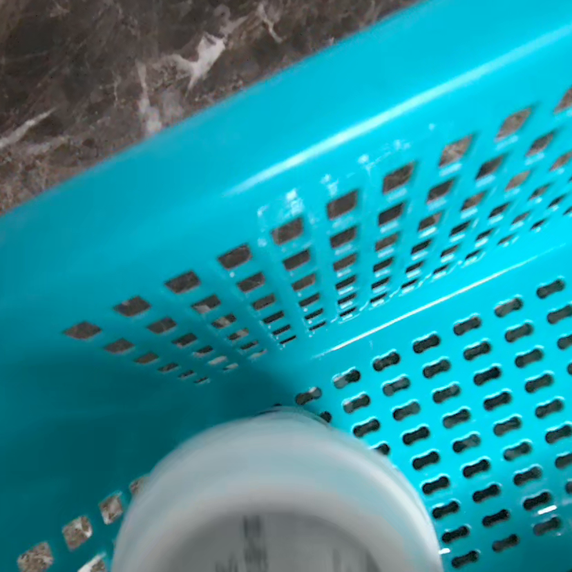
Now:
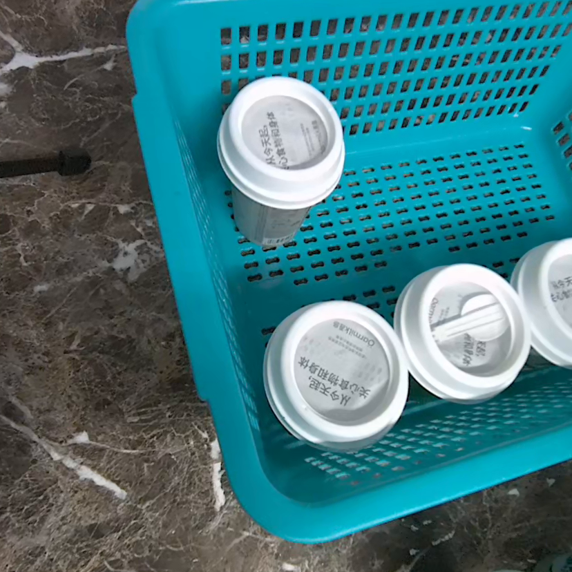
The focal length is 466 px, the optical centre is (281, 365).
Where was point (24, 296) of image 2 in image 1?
out of view
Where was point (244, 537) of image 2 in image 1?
out of view
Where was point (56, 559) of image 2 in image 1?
out of view
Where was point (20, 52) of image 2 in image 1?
out of view
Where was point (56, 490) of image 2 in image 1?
out of view
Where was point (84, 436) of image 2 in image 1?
out of view
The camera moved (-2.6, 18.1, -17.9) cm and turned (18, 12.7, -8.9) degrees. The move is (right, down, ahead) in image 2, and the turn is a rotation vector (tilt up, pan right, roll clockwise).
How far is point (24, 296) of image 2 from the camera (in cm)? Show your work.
In image 1: out of view, so can't triangulate
Depth by eye ≈ 28.8 cm
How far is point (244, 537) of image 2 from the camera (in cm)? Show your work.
In image 1: out of view, so can't triangulate
Depth by eye ≈ 27.2 cm
